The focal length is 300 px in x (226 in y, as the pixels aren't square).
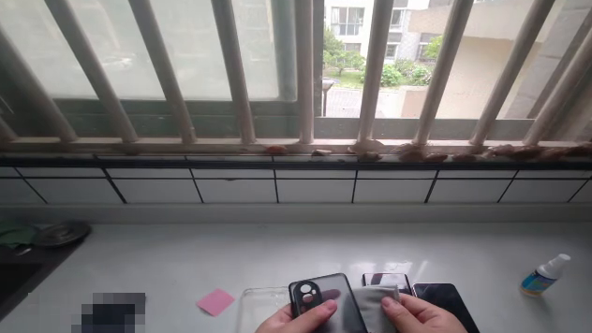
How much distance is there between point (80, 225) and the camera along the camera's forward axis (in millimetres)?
639

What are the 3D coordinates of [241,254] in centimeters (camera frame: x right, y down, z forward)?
(-9.8, 21.2, 52.8)

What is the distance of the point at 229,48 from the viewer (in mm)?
456

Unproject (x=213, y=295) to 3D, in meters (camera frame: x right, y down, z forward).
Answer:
(-0.127, 0.264, 0.444)

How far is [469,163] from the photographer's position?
52.8 centimetres

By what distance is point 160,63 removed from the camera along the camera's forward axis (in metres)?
0.469

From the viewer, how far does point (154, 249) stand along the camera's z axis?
21.95 inches

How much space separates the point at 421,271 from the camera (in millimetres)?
468

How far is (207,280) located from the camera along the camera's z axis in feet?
1.534

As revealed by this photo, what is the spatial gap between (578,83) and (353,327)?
23.17 inches

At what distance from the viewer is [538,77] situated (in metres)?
0.654

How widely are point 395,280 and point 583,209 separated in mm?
470

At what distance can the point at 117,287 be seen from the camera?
45.7 centimetres

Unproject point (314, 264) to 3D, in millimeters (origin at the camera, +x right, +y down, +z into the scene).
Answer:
(33, 227, 497)
